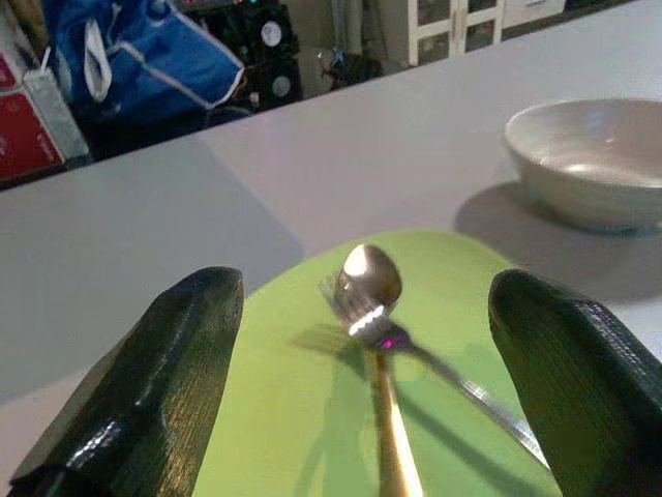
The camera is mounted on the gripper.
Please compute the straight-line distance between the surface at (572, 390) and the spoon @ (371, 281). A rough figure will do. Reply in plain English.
It's about 8 inches.
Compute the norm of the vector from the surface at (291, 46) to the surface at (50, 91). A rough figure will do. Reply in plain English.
Straight line: 22 inches.
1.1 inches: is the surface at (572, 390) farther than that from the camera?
yes
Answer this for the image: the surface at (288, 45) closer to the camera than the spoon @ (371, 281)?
no
